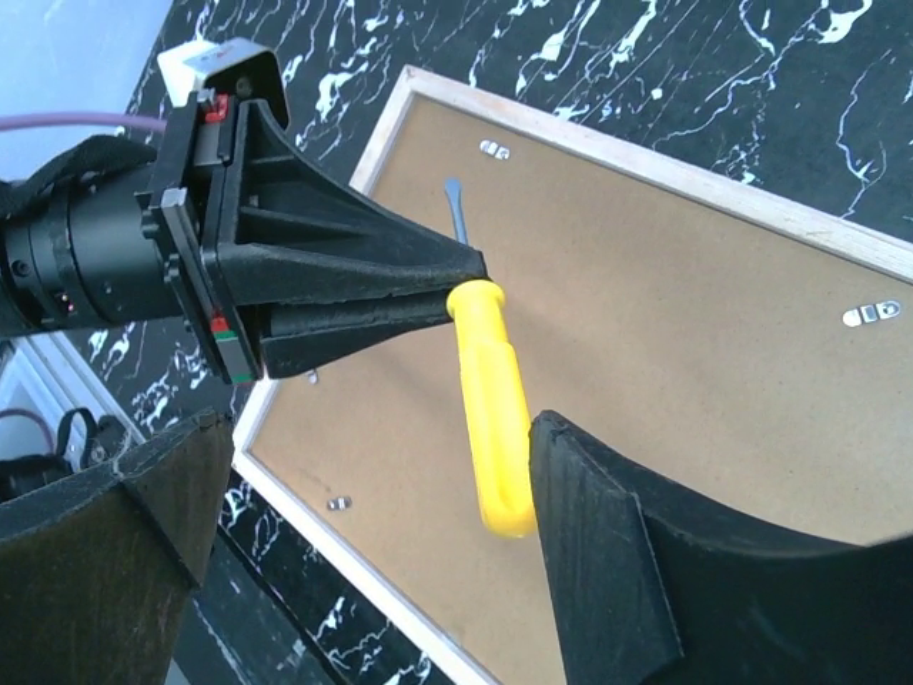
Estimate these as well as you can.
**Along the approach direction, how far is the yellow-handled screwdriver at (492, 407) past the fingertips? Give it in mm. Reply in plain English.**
The yellow-handled screwdriver at (492, 407) is 14 mm ahead.

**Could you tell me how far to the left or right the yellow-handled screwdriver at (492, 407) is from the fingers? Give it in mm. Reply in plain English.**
Estimate: 31 mm to the right.

